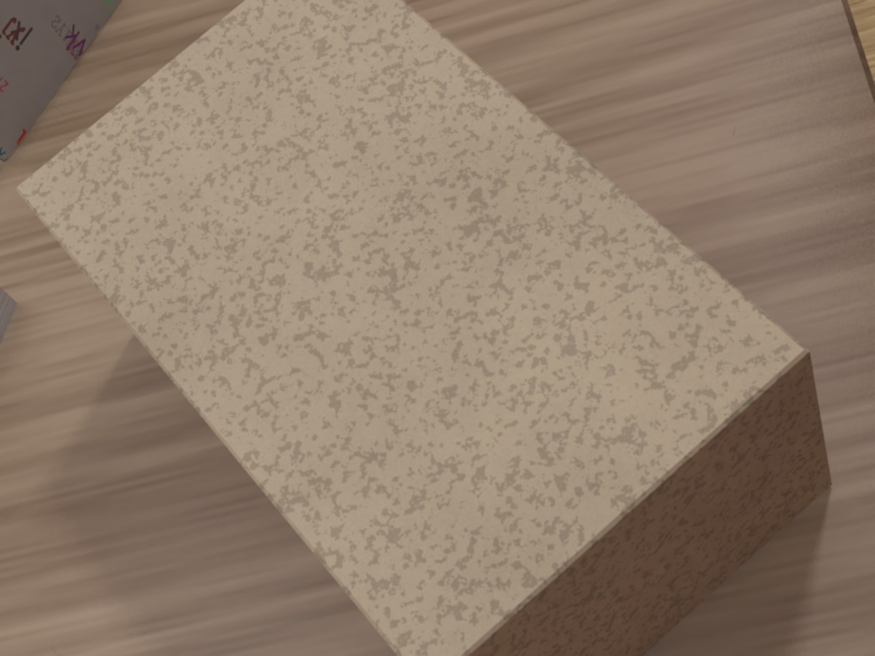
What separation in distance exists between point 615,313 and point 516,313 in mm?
22

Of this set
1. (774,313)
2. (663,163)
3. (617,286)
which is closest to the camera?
(617,286)

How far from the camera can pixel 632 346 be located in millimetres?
353

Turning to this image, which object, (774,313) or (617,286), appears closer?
(617,286)

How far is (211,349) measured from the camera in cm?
38.3

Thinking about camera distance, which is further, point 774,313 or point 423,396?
point 774,313

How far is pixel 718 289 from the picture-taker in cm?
35.4

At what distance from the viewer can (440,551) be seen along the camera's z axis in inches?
13.52

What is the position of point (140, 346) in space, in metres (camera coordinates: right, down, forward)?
(-0.089, 0.006, 0.485)

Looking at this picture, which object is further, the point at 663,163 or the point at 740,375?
the point at 663,163

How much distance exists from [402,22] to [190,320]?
0.309ft

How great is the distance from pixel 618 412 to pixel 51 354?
21.4 cm

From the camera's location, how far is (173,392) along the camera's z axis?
47.4cm

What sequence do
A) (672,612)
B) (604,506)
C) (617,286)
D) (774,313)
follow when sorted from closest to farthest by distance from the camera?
1. (604,506)
2. (617,286)
3. (672,612)
4. (774,313)

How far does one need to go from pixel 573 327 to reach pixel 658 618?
80mm

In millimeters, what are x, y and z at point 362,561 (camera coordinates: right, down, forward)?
(-16, 50, 347)

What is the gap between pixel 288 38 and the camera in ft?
1.379

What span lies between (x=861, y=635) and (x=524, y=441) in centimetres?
10.4

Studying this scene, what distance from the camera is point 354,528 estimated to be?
1.152 feet

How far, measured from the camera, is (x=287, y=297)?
0.383 metres

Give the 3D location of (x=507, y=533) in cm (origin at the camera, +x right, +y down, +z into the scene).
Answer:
(1.5, 4.3, 34.1)

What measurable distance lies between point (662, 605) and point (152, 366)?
176mm

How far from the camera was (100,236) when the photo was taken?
40.7 centimetres
